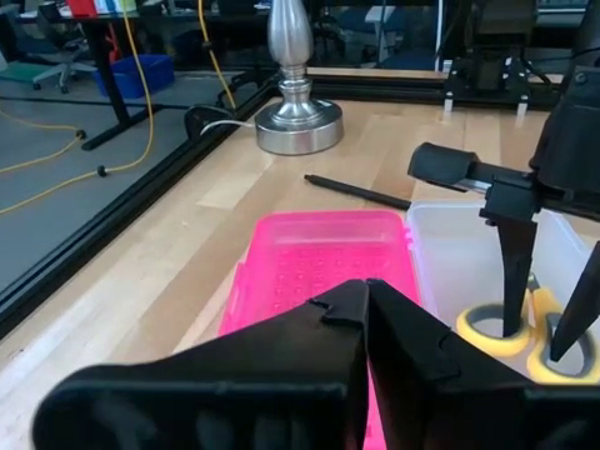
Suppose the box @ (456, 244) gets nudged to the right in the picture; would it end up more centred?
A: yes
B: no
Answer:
B: no
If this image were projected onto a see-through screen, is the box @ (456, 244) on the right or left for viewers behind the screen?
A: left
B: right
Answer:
A: left
